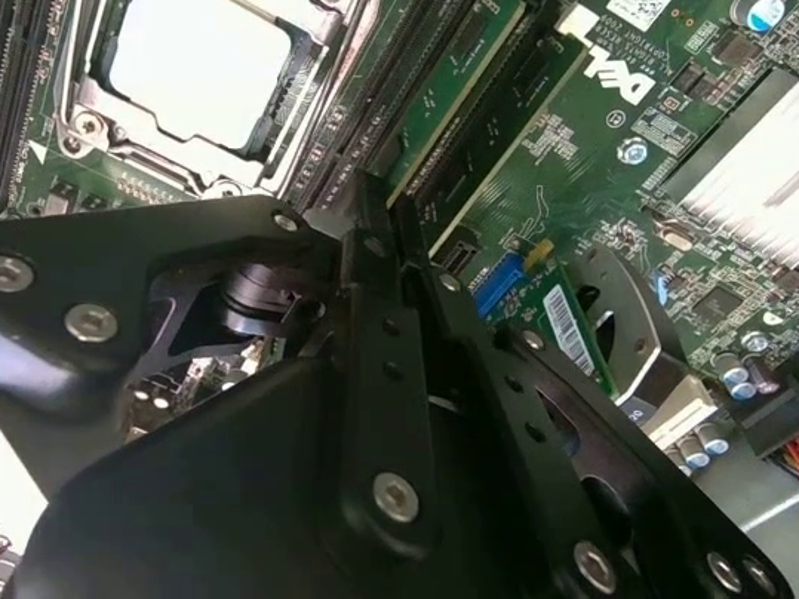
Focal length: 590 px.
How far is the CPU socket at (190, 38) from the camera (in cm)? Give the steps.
Real size ≈ 7.8 cm
Opposite edges: (74, 17), (351, 69)
Apparent size = √((351 − 74)² + (69 − 17)²) = 282 px
Depth = focal length × real size / apparent size = 590 × 7.8 / 282 = 16.3 cm
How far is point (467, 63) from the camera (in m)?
0.15
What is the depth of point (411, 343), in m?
0.10
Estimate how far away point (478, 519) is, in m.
0.07
